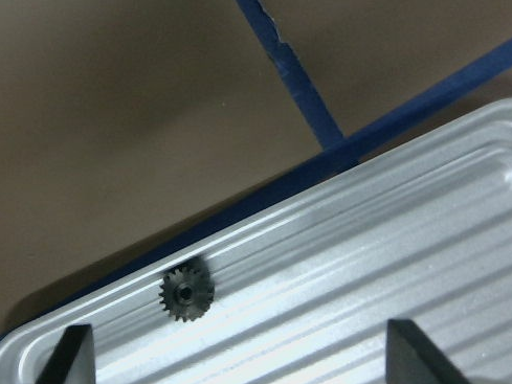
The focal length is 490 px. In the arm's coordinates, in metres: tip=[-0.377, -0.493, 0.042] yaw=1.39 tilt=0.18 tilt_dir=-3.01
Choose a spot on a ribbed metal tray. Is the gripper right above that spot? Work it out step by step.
Ribbed metal tray: pixel (419, 234)
Going straight down, the gripper lands at: (235, 302)
Error right in the picture: about 0.075 m
Error up in the picture: about 0.027 m
Picture right, in the arm's axes = (cos(yaw), sin(yaw)) = (cos(1.39), sin(1.39)) = (0.180, 0.984)
Picture up, in the arm's axes = (-sin(yaw), cos(yaw)) = (-0.984, 0.180)
Move = error right * picture right + error up * picture up = 0.075 * (0.180, 0.984) + 0.027 * (-0.984, 0.180) = (-0.013, 0.079) m
Target = tip + move = (-0.377, -0.493) + (-0.013, 0.079) = (-0.390, -0.414) m
Length of the move = sqrt((-0.013)^2 + 0.079^2) = 0.080 m
Lined up (within 0.02 m)? 0.080 >= 0.02, so no
